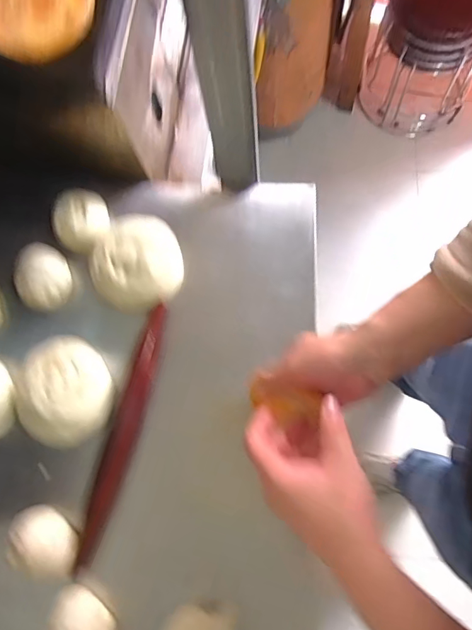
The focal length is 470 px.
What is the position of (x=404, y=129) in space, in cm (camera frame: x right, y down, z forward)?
(60.0, -65.6, 166.0)

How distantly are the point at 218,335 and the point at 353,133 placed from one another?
130.2 centimetres

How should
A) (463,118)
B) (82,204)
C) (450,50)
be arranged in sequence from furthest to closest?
(463,118) → (450,50) → (82,204)

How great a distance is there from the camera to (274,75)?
1311 mm

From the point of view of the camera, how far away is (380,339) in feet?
1.406

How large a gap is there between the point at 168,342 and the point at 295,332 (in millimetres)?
182

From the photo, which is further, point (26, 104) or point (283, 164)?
point (283, 164)

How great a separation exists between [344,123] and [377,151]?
156 mm

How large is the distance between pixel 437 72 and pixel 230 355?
3.935ft

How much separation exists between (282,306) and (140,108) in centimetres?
32.5

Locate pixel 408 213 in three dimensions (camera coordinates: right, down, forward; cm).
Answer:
(67.0, -39.4, 181.4)

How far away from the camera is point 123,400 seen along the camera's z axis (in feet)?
2.167

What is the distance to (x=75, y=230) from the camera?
2.075 feet

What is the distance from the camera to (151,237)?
0.635 metres

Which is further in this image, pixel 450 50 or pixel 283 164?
pixel 283 164

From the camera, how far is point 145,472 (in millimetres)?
660

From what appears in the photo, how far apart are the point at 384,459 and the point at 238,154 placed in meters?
1.095

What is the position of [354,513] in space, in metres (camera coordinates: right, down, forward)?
(0.100, 0.166, 0.389)

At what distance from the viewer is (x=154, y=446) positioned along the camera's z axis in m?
0.673

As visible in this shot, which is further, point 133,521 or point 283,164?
point 283,164

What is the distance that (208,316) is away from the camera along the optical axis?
0.682 meters

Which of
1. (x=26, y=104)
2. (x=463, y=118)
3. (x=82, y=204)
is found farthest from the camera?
(x=463, y=118)

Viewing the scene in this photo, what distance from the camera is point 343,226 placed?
1.805 meters
